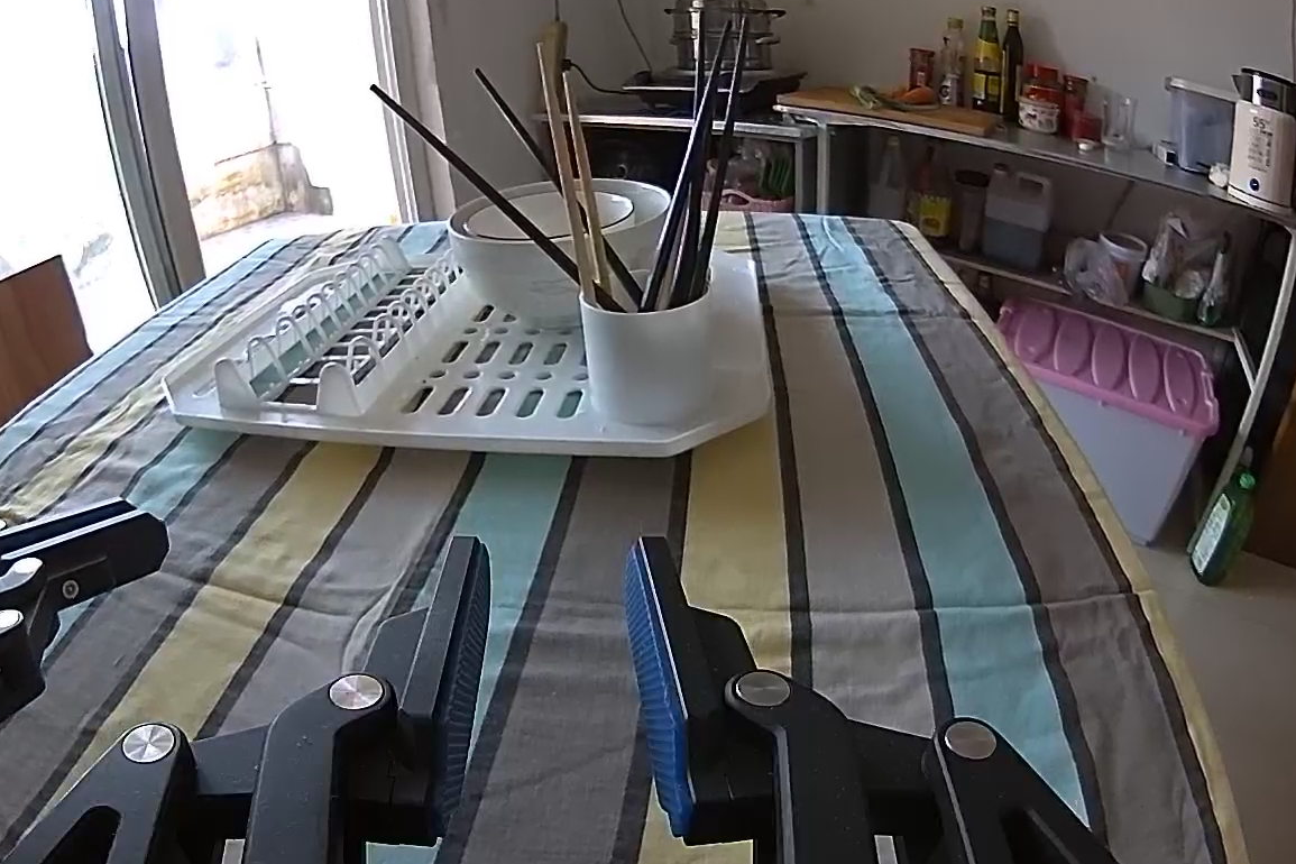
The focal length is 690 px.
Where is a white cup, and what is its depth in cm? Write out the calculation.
Location: (646, 359)
Edges: (586, 361), (710, 349)
Span in pixels = sqrt((710 - 586)**2 + (361 - 349)**2) = 125 px
True span ~ 6.2 cm
Depth = focal length * true span / span in pixels = 690 * 6.2 / 125 = 34.2 cm
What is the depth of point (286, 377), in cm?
43.7
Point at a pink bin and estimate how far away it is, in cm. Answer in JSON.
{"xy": [1132, 395], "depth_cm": 94.2}
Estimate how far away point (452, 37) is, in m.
1.436
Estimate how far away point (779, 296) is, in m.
0.500
